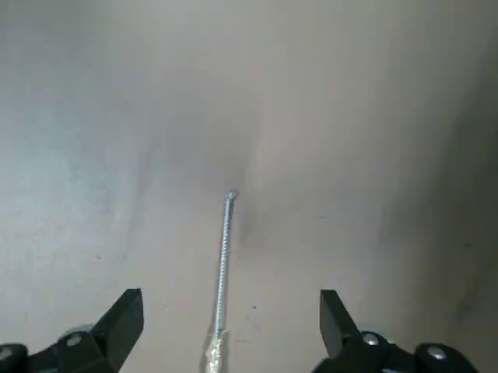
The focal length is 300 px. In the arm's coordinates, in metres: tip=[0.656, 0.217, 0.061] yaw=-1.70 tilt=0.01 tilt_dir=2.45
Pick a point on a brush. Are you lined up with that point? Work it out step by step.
Brush: pixel (223, 257)
Spot straight below the gripper: (238, 257)
Offset right in the image ≈ -0.010 m
Offset up in the image ≈ 0.000 m
Image right, in the arm's axes = (cos(yaw), sin(yaw)) = (cos(-1.70), sin(-1.70)) = (-0.129, -0.992)
Image up, in the arm's axes = (-sin(yaw), cos(yaw)) = (0.992, -0.129)
Move = offset right × image right + offset up × image up = -0.010 × (-0.129, -0.992) + 0.000 × (0.992, -0.129) = (0.001, 0.010) m
New position = tip + move = (0.656, 0.217) + (0.001, 0.010) = (0.657, 0.227) m
Length of the move = √(0.001² + 0.010²) = 0.010 m
Lined up (within 0.02 m)? 0.010 < 0.02, so yes
